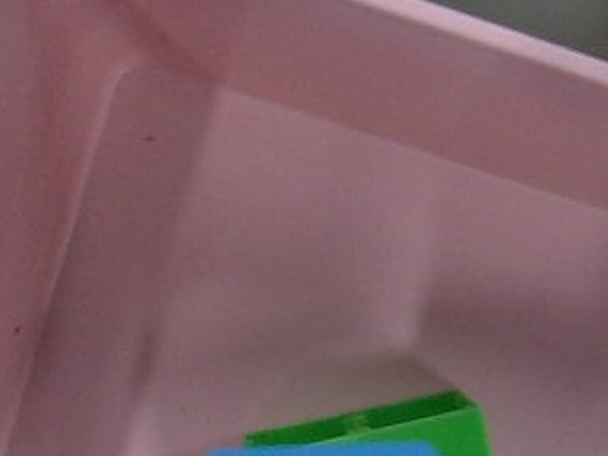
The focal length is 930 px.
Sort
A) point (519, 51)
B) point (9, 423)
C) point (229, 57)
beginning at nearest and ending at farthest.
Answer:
point (519, 51) < point (229, 57) < point (9, 423)

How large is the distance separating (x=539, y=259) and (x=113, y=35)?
0.435 ft

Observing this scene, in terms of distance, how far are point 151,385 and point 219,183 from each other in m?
0.060

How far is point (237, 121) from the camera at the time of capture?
0.264 m

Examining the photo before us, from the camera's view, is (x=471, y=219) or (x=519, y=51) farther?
(x=471, y=219)

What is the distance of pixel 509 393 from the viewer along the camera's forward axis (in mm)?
266

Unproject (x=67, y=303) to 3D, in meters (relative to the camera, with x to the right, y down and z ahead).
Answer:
(-0.066, 0.021, 0.261)

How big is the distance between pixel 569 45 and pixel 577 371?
0.095 m

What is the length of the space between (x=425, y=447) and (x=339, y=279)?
0.340ft

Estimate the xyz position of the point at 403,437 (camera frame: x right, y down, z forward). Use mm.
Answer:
(25, 53, 233)

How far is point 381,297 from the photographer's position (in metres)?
0.265

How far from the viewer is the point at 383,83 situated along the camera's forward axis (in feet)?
0.692

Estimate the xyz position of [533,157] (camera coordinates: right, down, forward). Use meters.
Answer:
(0.058, -0.018, 0.235)

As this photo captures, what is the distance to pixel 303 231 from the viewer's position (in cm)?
26.4

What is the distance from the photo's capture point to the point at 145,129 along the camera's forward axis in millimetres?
263

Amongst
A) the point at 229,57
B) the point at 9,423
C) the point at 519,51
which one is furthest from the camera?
the point at 9,423

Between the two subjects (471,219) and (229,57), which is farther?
(471,219)

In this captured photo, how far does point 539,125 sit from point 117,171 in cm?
11.9

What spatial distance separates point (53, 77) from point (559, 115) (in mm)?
110

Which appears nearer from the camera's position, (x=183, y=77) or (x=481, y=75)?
(x=481, y=75)

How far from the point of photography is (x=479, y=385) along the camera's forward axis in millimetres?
266

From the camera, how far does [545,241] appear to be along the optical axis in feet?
0.876

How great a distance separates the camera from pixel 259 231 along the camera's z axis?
263 millimetres
